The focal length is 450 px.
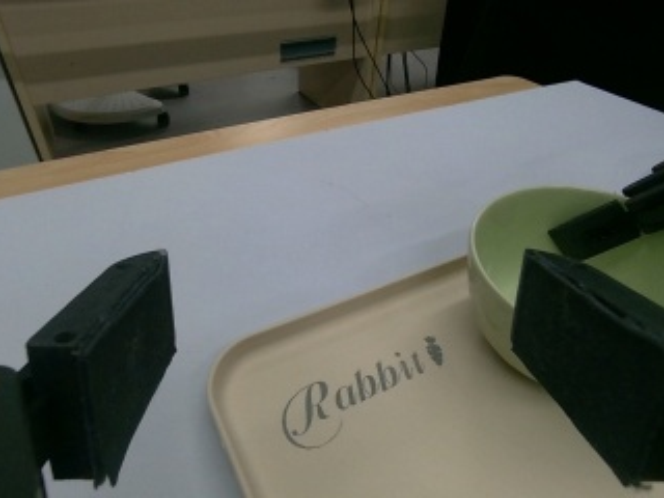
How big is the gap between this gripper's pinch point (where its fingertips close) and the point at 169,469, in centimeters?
14.5

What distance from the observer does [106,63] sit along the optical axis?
1.217 metres

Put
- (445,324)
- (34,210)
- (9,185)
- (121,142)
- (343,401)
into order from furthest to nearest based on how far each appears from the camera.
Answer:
(121,142) > (9,185) > (34,210) > (445,324) > (343,401)

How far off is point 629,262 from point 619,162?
0.234m

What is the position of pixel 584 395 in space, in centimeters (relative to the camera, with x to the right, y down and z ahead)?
(4.5, 2.6, 8.4)

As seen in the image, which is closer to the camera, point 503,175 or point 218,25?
point 503,175

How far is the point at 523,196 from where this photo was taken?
10.82 inches

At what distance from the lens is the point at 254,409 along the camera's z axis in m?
0.223

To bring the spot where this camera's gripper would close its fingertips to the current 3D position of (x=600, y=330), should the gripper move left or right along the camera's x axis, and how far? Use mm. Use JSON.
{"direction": "right", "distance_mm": 45}

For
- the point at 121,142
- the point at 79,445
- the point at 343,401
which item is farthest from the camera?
the point at 121,142

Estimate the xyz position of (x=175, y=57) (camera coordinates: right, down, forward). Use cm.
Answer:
(-46.5, -57.0, 129.7)

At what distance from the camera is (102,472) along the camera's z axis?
0.065 m

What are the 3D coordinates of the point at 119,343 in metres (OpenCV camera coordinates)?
(-0.034, 0.015, 0.069)

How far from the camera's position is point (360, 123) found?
19.70 inches

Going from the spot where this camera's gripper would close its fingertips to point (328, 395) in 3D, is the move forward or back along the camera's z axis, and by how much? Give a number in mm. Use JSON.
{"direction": "forward", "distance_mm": 119}

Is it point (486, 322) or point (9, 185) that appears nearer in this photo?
point (486, 322)

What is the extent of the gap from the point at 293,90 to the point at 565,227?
2012 mm

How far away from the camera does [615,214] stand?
0.258 m

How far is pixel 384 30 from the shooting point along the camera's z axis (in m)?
1.550

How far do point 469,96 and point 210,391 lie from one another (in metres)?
0.551

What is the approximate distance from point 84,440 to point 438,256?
0.950ft

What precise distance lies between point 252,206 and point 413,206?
133 mm

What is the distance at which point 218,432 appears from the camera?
0.701 ft

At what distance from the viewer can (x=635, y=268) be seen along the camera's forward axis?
0.269 meters

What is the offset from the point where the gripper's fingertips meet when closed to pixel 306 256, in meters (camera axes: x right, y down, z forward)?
(-0.019, -0.002, 0.206)

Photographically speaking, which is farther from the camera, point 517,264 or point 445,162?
point 445,162
